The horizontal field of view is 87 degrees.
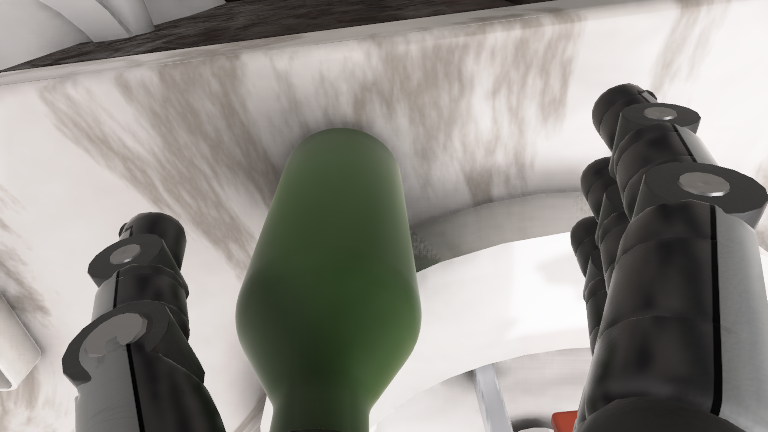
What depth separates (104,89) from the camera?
0.21 meters

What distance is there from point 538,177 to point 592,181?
12.5 cm

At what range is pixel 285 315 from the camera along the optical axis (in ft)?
0.40

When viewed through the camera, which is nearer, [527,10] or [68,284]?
[527,10]

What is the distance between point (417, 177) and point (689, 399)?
20.6 centimetres

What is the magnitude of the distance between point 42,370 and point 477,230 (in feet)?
1.18

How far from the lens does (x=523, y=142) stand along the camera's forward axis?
9.13 inches

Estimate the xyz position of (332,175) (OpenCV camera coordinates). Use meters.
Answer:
(-0.022, -0.017, 0.173)

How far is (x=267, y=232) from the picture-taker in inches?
6.09

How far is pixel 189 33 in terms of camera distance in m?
0.44

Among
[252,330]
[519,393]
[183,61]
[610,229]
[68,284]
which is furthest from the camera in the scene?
[519,393]

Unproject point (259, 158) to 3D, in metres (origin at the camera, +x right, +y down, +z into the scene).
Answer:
(-0.071, -0.033, 0.231)

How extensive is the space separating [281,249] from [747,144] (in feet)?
0.90

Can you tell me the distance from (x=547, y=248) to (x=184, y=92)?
0.21 meters

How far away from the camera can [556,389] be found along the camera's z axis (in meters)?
0.31

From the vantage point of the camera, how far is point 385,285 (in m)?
0.13

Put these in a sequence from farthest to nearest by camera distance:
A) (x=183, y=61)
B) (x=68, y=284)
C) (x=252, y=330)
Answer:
(x=68, y=284)
(x=183, y=61)
(x=252, y=330)

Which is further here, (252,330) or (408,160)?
(408,160)

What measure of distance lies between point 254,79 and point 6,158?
14.9 cm

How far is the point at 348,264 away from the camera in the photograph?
128 millimetres

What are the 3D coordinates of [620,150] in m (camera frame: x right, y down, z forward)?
(0.055, -0.015, 0.094)

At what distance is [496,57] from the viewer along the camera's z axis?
20.5 cm

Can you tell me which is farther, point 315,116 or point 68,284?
point 68,284
